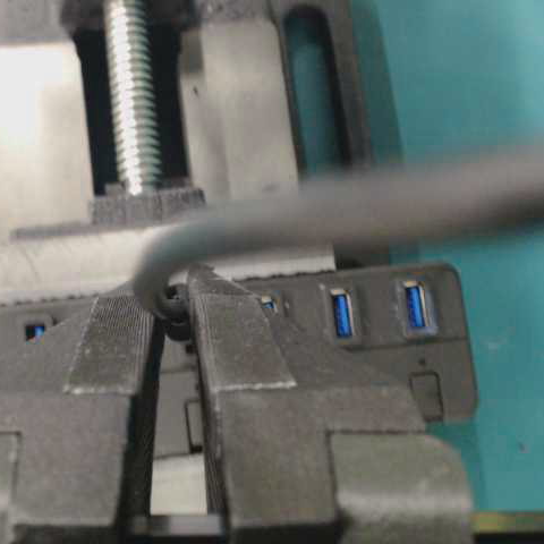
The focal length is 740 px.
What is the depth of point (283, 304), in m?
0.203
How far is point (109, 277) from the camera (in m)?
0.202
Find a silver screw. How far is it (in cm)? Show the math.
Pixel: (142, 144)
Edges: (111, 98), (153, 94)
Span in the image = sqrt((153 - 111)^2 + (98 - 94)^2) = 42 px
Real span ≈ 1.3 cm
Depth = focal length * real span / span in the image = 740 * 1.3 / 42 = 22.9 cm
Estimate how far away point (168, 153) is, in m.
0.248
